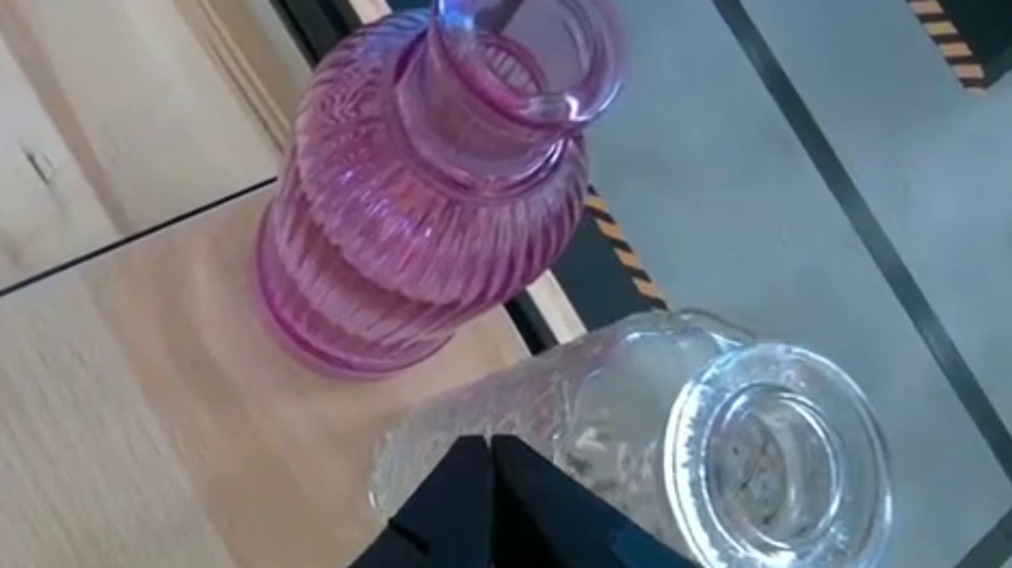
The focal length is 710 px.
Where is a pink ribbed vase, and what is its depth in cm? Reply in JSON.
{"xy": [416, 193], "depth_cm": 12.1}
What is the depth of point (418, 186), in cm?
12.0
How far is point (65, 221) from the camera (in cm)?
23.8
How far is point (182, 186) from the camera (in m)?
0.253
